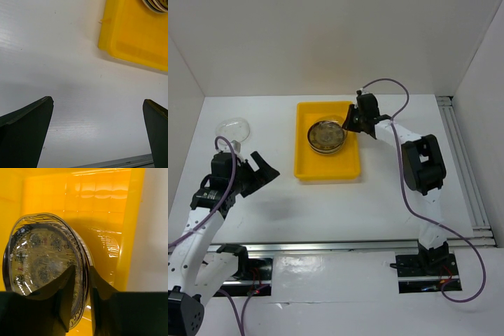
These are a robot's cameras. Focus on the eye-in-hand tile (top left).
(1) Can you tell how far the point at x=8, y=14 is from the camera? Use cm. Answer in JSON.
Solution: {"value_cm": 23.9}
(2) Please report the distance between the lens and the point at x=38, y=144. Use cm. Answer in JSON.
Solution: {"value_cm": 12.6}
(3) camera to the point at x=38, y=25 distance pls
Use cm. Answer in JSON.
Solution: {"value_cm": 25.9}
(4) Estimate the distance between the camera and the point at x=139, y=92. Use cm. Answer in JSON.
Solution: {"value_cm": 38.4}
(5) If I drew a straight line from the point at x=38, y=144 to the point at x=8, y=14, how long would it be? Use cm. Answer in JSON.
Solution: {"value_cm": 19.2}
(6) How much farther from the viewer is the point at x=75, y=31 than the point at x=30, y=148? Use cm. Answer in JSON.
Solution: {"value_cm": 17.4}
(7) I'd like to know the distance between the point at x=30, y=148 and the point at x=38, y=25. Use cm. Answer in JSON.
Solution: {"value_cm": 19.8}
